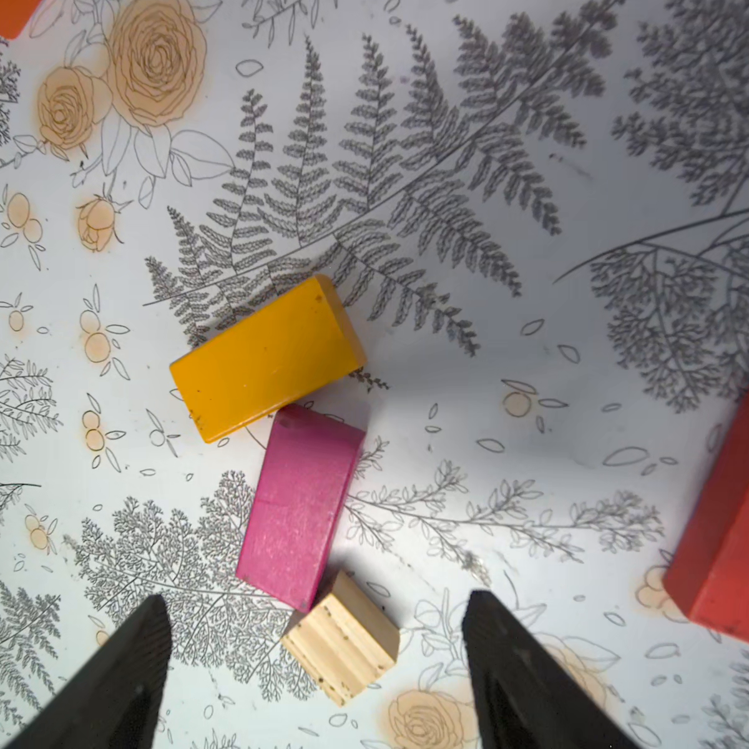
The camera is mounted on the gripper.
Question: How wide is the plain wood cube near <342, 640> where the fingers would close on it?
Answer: 32 millimetres

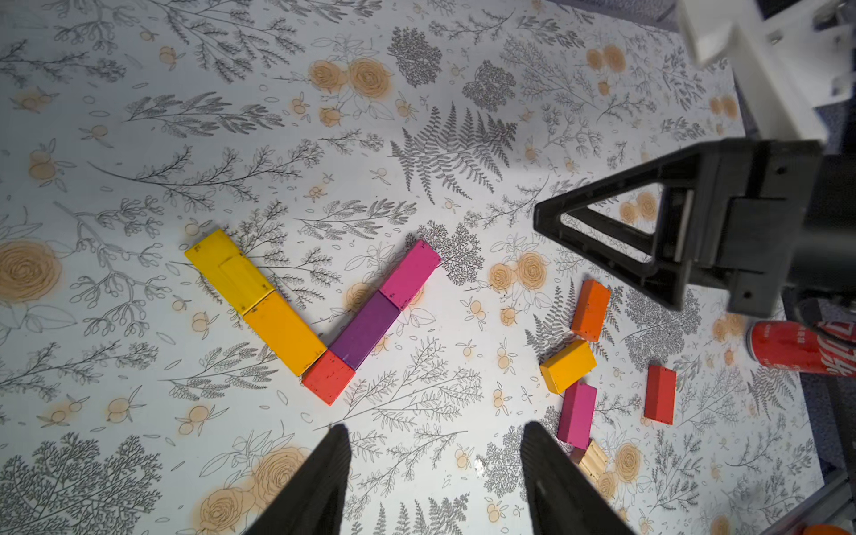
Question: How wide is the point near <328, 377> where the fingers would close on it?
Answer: 31 millimetres

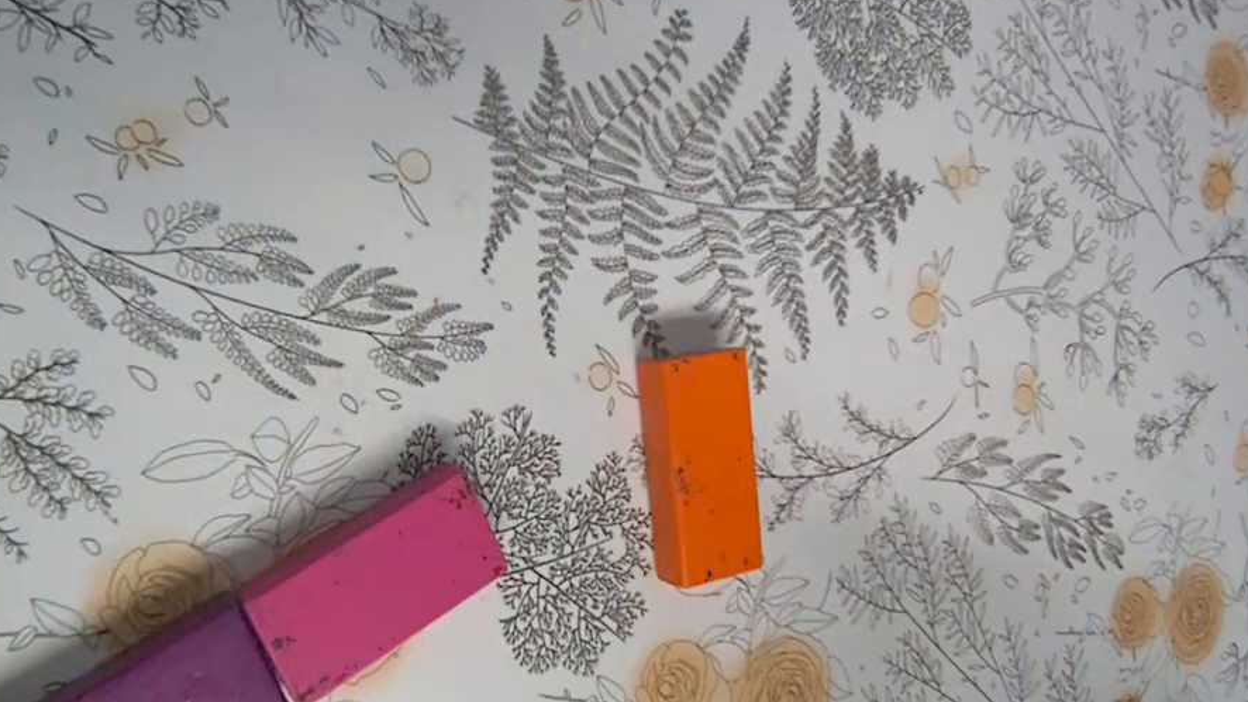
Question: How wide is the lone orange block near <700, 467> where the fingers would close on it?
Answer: 32 millimetres

